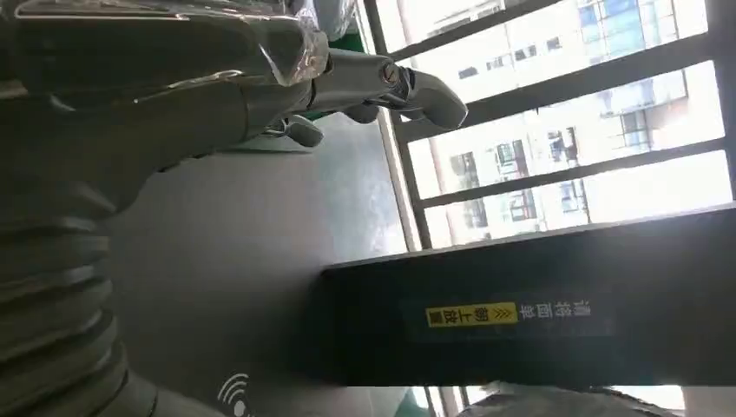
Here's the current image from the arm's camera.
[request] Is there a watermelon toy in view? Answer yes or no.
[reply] No.
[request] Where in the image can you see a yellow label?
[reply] 473,315
